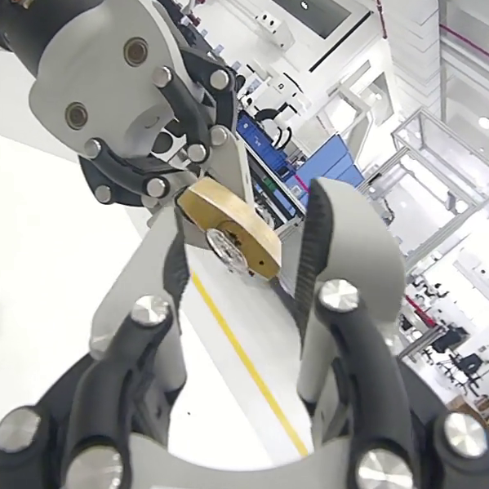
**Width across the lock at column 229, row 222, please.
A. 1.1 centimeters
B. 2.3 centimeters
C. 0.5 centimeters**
B.

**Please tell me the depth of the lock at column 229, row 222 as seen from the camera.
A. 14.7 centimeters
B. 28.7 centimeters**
A.

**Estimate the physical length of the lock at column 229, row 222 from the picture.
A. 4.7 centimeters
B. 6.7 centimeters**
A.

